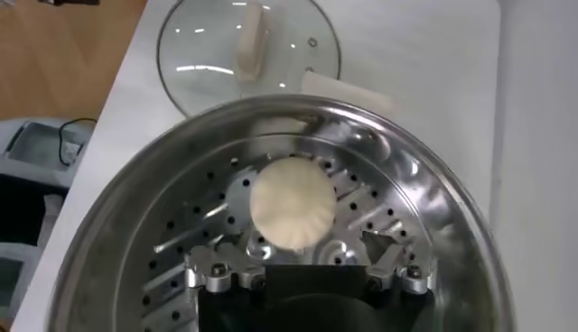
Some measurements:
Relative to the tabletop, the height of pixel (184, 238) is 145 mm.
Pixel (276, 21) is 0 mm above the tabletop.
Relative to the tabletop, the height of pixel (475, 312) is 203 mm.
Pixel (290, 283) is 285 mm above the tabletop.
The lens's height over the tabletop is 418 mm.
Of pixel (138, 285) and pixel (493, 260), pixel (493, 260) is higher.
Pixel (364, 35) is 0 mm above the tabletop.
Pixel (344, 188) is 146 mm above the tabletop.
